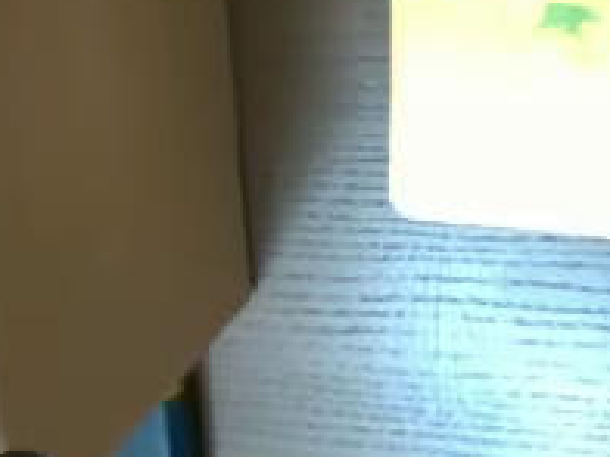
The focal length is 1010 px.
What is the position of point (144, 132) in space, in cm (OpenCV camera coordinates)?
(-3.1, -2.0, 21.7)

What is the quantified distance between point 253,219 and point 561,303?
0.265 feet

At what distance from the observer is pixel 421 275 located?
0.256m

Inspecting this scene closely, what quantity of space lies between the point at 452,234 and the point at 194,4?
0.265 ft

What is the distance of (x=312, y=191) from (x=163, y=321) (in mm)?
50

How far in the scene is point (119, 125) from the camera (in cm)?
20.8

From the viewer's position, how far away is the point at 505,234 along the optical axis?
0.800 feet

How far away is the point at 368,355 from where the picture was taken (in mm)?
271

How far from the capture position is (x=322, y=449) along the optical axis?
11.31 inches

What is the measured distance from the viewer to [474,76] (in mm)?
223

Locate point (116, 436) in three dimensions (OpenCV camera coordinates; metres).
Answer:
(-0.035, 0.041, 0.219)

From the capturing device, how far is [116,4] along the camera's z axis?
20.2cm

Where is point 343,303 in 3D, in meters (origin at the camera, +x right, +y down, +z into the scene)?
(0.011, 0.019, 0.267)

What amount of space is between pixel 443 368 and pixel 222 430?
0.068 m

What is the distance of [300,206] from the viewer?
26.0cm

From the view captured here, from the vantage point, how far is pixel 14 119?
0.581 feet
